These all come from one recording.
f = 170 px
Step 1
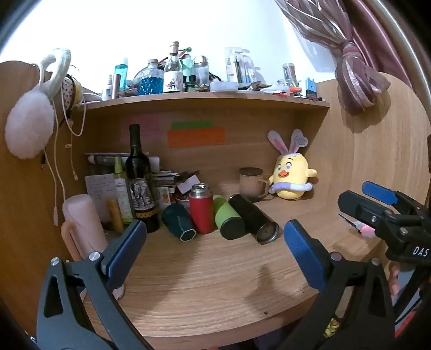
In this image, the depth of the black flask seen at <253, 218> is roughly 39.0 centimeters.
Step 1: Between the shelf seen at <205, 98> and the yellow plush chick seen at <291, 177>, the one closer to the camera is the shelf.
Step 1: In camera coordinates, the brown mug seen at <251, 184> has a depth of 58.2 centimeters.
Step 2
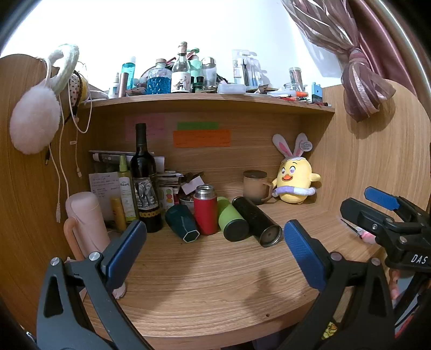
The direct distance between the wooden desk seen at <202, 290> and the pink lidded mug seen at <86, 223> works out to 25.9 centimeters.
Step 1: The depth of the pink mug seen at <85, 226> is 24.5 centimeters.
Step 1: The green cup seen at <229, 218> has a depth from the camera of 38.2 centimeters.
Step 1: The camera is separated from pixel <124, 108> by 37.2 centimeters.
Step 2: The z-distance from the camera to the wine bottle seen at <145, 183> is 38.9 centimeters.
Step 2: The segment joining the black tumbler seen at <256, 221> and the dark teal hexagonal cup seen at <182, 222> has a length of 18.2 centimeters.
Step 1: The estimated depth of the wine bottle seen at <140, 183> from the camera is 38.7 centimeters.
